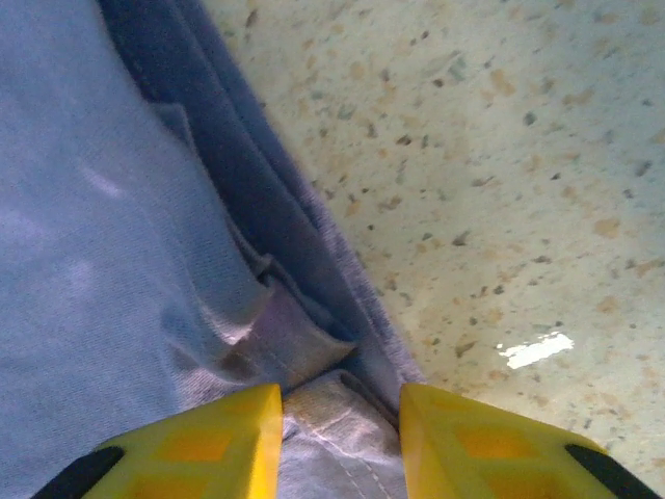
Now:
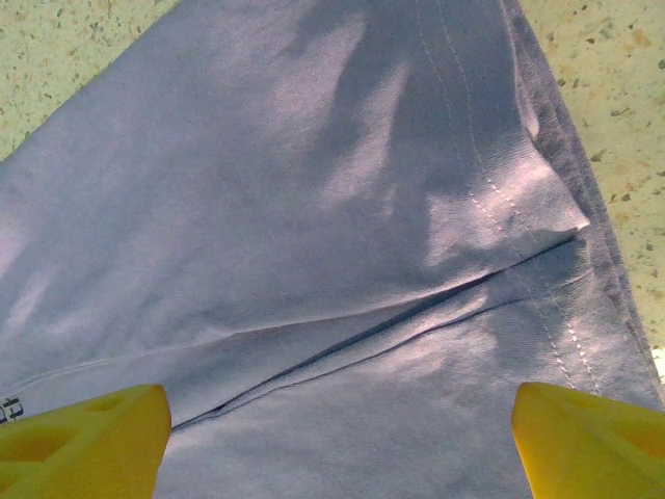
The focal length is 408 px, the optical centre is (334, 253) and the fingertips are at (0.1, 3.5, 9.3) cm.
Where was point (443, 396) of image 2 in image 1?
out of view
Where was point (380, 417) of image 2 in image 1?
out of view
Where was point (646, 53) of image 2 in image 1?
[509, 103]
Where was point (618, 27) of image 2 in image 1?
[471, 65]
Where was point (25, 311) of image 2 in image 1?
out of view
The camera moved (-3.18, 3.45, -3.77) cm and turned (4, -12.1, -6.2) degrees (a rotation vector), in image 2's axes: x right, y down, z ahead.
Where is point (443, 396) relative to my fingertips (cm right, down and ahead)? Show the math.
In image 1: out of view, so can't triangulate
Estimated depth ≈ 14.6 cm
Right of the camera = (x - centre x) × depth / focal length = (443 - 334) × 14.6 / 408 = 3.9 cm
Down from the camera = (y - centre y) × depth / focal length = (396 - 253) × 14.6 / 408 = 5.1 cm
Offset = (right, down, depth) - fingertips = (3.9, 5.1, 14.6) - (0.1, 3.5, 9.3) = (3.8, 1.6, 5.3) cm
Would closing now pinch that exact spot? no
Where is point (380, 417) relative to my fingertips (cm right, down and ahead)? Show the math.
In image 1: out of view, so can't triangulate
Estimated depth ≈ 15.6 cm
Right of the camera = (x - centre x) × depth / focal length = (380 - 334) × 15.6 / 408 = 1.8 cm
Down from the camera = (y - centre y) × depth / focal length = (417 - 253) × 15.6 / 408 = 6.3 cm
Offset = (right, down, depth) - fingertips = (1.8, 6.3, 15.6) - (0.1, 3.5, 9.3) = (1.7, 2.8, 6.3) cm
Would closing now pinch that exact spot? no
